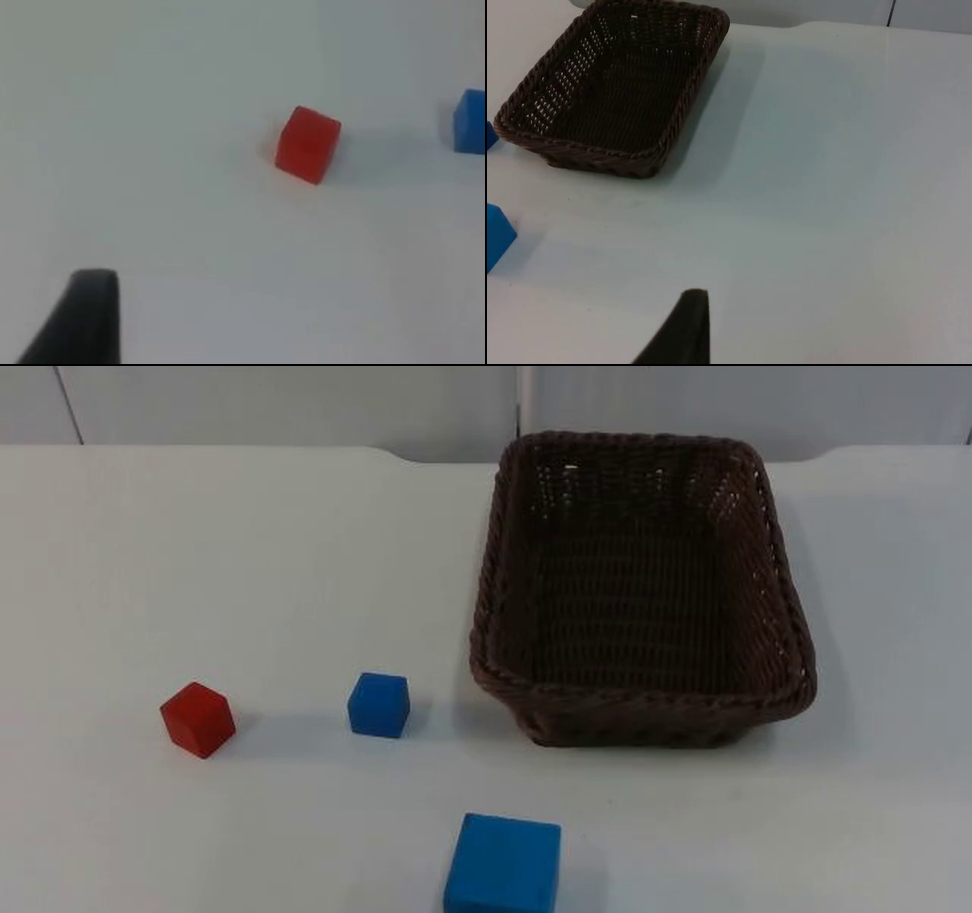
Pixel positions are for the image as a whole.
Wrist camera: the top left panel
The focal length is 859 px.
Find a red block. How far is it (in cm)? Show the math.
Position in the image: (308, 143)
Edge pixels: (293, 174), (320, 114)
Size in the image = √((320 − 293)² + (174 − 114)²) = 66 px
True size ≈ 3.9 cm
Distance = focal length × true size / size in the image = 859 × 3.9 / 66 = 50.8 cm
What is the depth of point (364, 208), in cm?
49.7
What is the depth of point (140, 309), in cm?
45.7
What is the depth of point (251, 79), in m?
0.558
